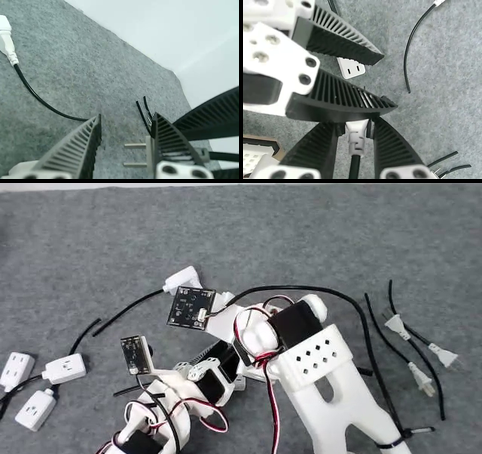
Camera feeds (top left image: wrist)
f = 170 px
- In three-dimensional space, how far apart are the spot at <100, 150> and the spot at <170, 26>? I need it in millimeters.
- It's about 405mm.
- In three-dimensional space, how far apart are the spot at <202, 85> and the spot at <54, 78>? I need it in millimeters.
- It's about 538mm.
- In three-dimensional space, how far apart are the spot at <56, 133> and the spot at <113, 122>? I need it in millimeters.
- It's about 78mm.
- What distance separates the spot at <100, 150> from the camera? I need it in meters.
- Maybe 0.197m.
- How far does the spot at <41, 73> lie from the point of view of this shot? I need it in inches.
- I'd say 7.6in.
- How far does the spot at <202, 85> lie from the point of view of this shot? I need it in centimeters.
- Its depth is about 59.8cm.
